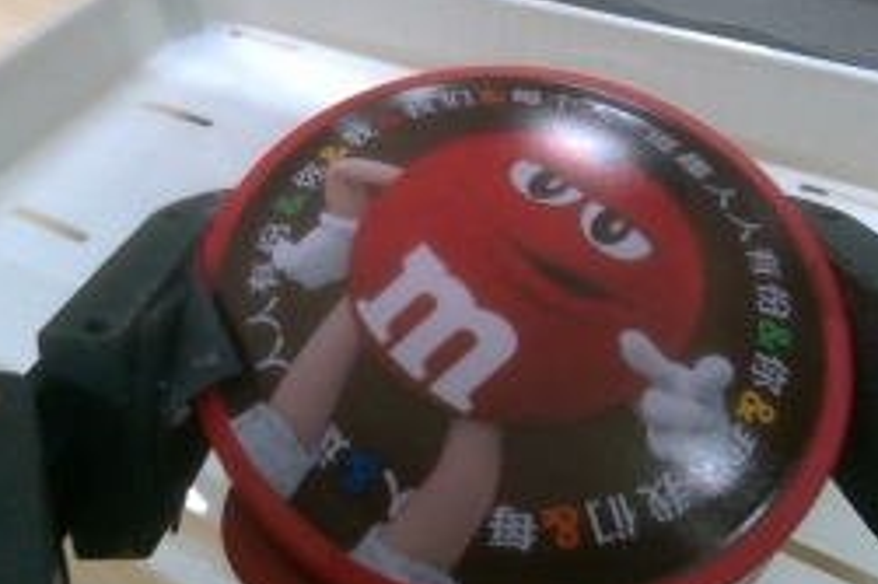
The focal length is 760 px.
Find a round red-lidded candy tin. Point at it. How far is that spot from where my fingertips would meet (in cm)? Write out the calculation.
Where the fingertips would meet: at (482, 229), depth ≈ 11.2 cm
Round red-lidded candy tin: at (529, 421), depth ≈ 7.0 cm
Forward = object depth - fingertip depth = 7.0 - 11.2 = -4.2 cm
Right of the fingertips ≈ 0.1 cm
Down from the fingertips ≈ 1.5 cm
Straight-line distance = √(forward² + right² + down²) = √((-4.2)² + 0.1² + 1.5²) = 4.5 cm
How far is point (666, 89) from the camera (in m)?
0.26
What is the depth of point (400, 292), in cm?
7.9
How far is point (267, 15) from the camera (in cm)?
32.7
